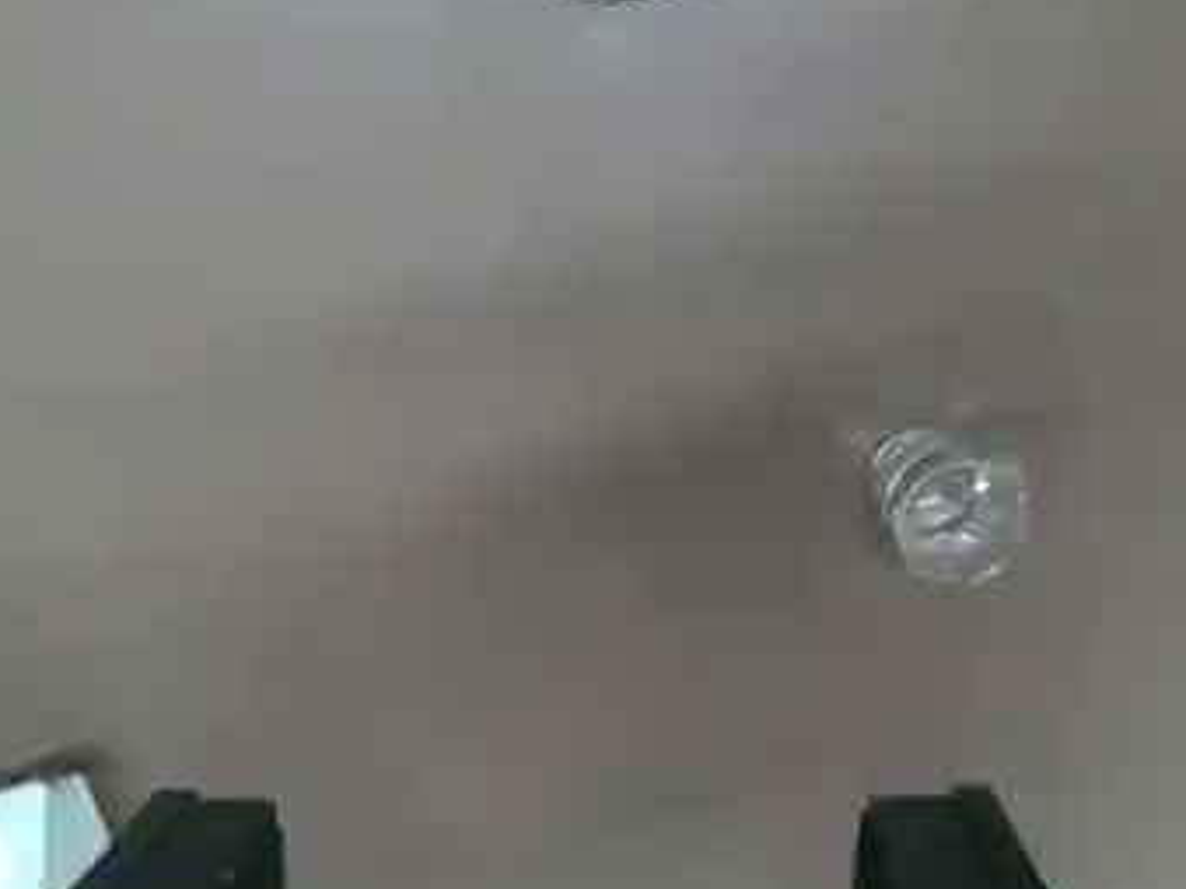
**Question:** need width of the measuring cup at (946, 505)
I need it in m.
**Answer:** 0.066

